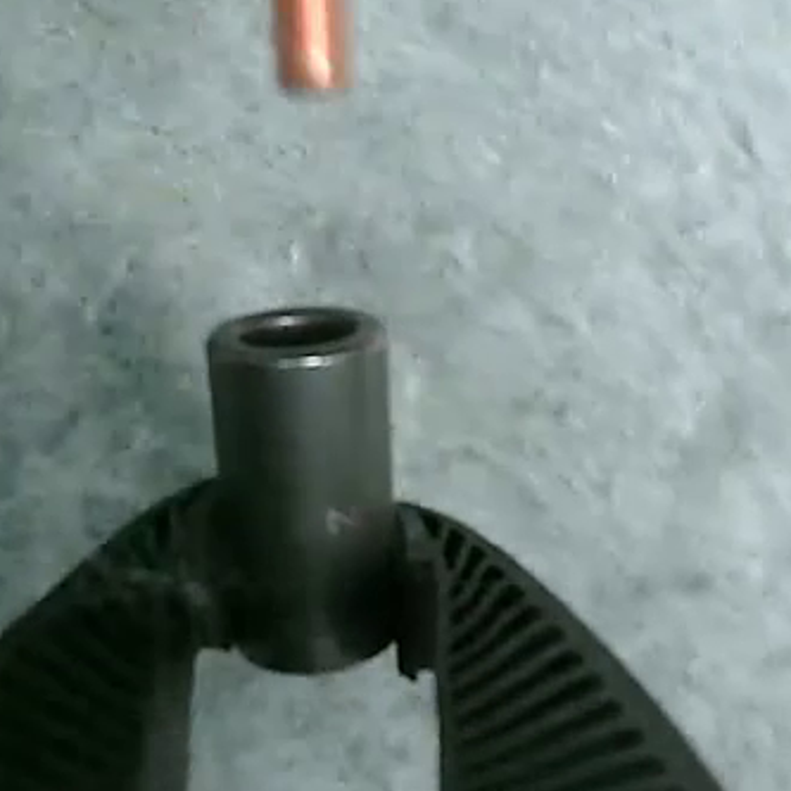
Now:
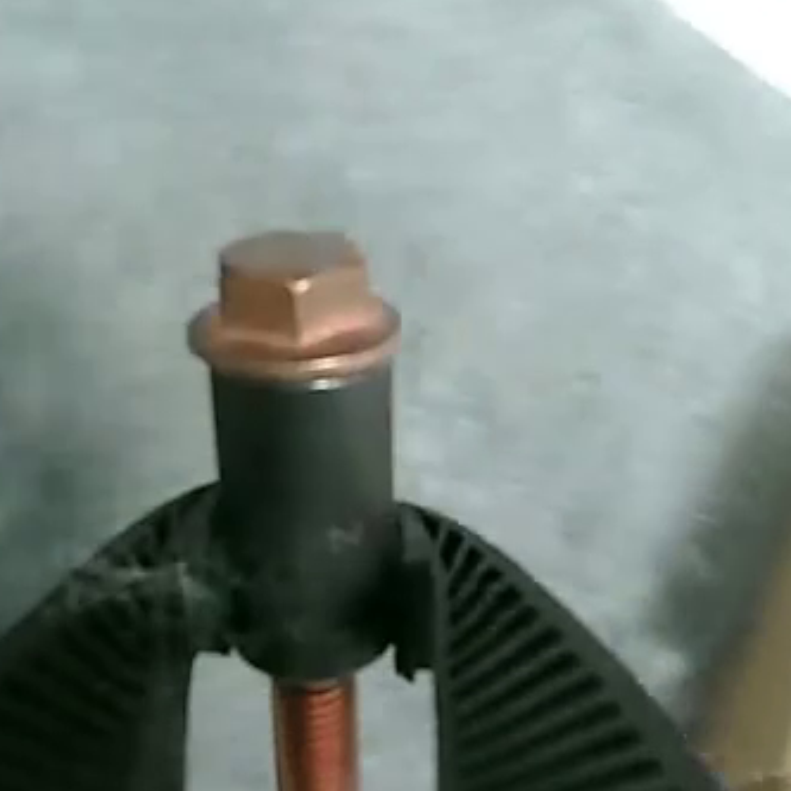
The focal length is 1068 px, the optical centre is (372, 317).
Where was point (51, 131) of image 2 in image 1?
[446, 139]
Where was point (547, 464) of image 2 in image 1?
out of view
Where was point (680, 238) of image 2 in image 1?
out of view
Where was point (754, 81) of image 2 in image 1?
out of view
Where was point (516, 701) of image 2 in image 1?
on the gripper
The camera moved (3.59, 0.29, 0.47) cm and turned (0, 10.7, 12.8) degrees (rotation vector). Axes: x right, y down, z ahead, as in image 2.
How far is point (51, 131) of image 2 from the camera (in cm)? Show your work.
In image 1: (446, 139)
Lens distortion: small
Without the rotation = (446, 139) rotated by (0, -10.7, -12.8) degrees = (206, 148)
Disparity in x = 206 - 51 = 155 px
Pixels from centre = 206 - 372 = -166 px
Depth = (focal length · move right - pixels from centre · move ahead) / disparity = (1068 · 3.59 - (-166) · 0.47) / 155 = (3834.12 - (-78.02)) / 155 = 3912.14 / 155 = 25.2 cm
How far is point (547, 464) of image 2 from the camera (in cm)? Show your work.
In image 1: out of view, so can't triangulate
Estimated depth ≈ 25.9 cm
